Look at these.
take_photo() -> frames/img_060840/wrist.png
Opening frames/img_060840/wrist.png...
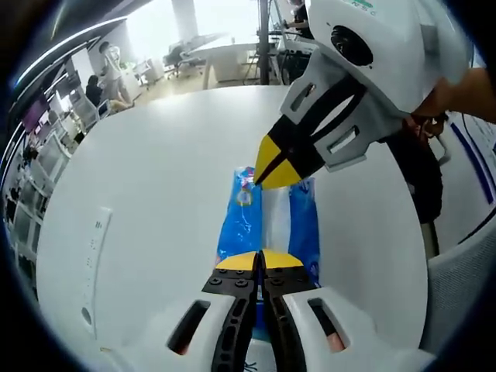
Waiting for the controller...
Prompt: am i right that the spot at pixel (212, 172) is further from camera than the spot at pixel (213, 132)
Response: Nope.

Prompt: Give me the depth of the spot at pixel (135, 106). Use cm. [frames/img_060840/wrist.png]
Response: 243.7 cm.

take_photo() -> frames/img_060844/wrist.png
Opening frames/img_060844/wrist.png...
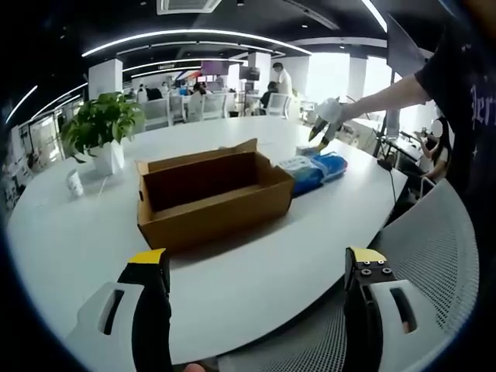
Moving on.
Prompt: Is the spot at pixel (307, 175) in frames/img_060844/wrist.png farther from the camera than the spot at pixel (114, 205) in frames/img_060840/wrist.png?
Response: Yep.

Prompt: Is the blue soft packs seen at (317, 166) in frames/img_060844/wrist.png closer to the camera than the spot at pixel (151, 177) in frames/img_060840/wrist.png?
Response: Nope.

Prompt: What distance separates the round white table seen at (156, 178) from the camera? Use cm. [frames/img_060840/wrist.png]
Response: 26.0 cm.

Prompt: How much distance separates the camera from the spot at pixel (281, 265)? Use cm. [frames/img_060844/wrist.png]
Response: 25.1 cm.

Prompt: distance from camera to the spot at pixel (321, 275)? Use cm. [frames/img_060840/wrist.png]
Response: 16.0 cm.

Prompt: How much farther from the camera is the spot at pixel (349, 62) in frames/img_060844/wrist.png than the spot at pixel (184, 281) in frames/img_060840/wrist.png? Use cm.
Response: 335.9 cm.

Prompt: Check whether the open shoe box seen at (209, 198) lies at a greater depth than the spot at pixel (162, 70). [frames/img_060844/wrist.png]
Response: Nope.

